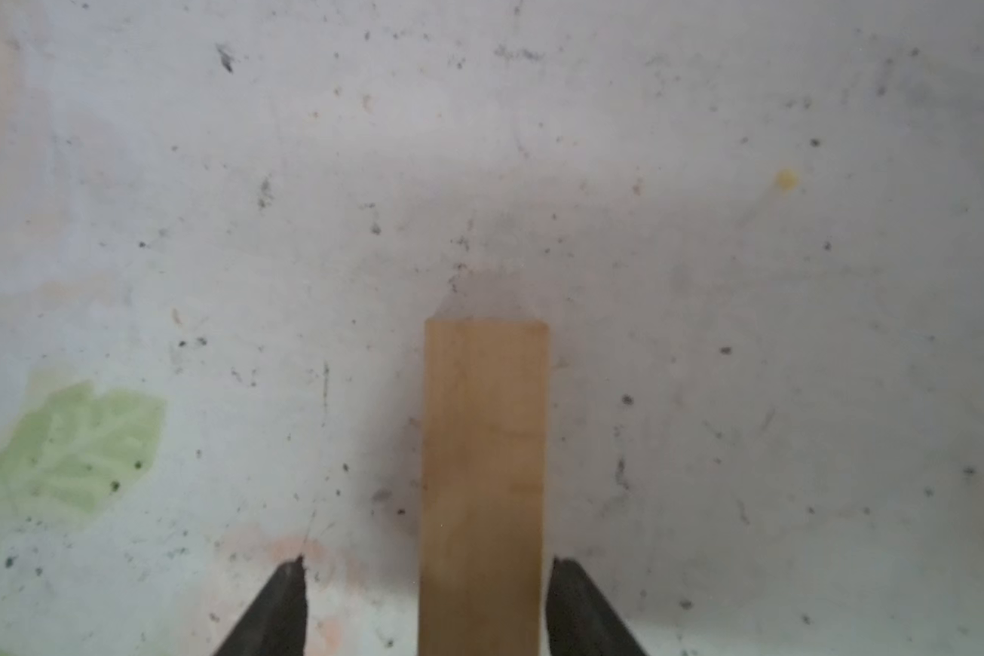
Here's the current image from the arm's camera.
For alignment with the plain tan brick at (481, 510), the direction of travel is right.
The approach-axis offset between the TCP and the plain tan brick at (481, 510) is 10 mm.
